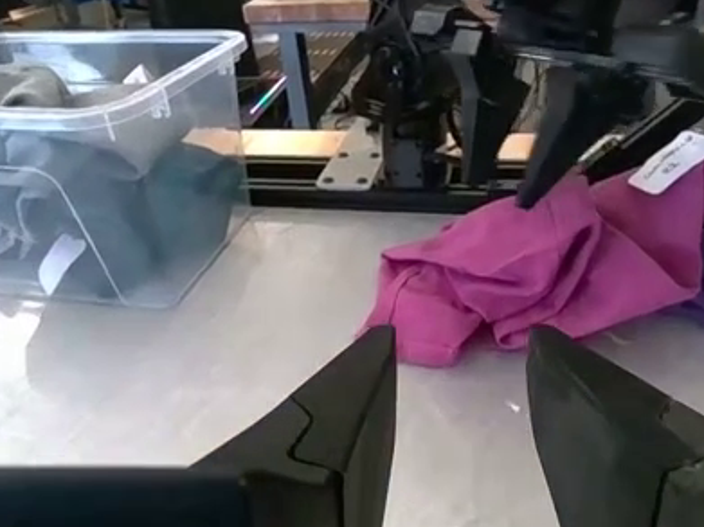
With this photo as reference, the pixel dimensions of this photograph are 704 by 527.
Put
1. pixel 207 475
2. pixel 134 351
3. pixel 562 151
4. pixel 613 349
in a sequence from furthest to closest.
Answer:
pixel 134 351
pixel 613 349
pixel 562 151
pixel 207 475

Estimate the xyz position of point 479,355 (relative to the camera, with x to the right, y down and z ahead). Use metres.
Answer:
(0.077, 0.055, 0.345)

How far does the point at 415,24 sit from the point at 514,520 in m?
0.273

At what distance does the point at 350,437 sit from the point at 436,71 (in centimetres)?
39.4

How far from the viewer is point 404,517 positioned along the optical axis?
266 millimetres

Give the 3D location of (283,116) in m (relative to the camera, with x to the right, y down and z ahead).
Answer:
(-0.189, -0.421, 1.683)

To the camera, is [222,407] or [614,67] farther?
[222,407]

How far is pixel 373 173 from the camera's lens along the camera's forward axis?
521mm

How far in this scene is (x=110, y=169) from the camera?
13.83 inches

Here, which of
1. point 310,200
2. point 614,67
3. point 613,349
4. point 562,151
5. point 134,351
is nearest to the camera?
point 614,67

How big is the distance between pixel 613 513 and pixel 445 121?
0.429m

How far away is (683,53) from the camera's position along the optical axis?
0.695 ft

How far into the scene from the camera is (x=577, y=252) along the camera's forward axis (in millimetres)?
318

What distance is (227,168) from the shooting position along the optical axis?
1.527ft

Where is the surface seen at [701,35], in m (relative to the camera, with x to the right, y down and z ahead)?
(0.139, -0.091, 0.215)

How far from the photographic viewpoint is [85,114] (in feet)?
1.067

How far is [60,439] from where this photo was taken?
33.3 centimetres

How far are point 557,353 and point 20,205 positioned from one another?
384mm

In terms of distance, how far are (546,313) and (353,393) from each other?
276 millimetres

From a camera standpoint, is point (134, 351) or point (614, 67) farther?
point (134, 351)

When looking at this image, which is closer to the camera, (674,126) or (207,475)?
(207,475)

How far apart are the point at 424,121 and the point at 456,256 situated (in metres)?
0.151

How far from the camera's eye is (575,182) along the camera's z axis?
32.4 centimetres
